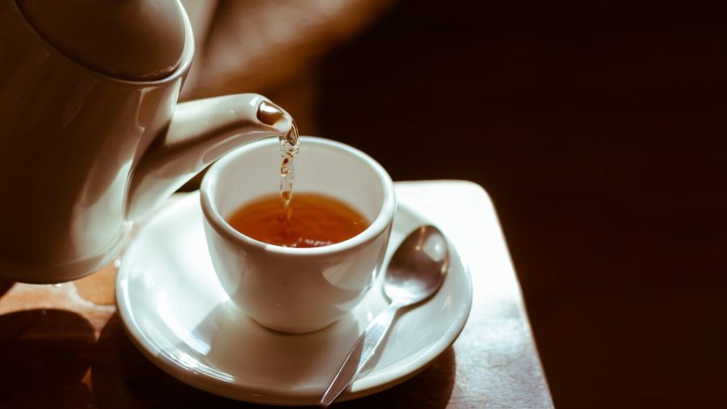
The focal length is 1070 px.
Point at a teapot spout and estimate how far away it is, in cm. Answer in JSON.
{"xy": [199, 144], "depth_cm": 43.5}
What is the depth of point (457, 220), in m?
0.551
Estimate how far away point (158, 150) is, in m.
0.434
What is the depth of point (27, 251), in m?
0.424
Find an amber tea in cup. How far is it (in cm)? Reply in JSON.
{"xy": [298, 220], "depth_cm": 50.1}
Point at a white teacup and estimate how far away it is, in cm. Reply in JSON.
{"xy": [297, 269], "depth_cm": 42.7}
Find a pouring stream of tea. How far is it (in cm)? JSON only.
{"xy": [288, 169], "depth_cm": 48.9}
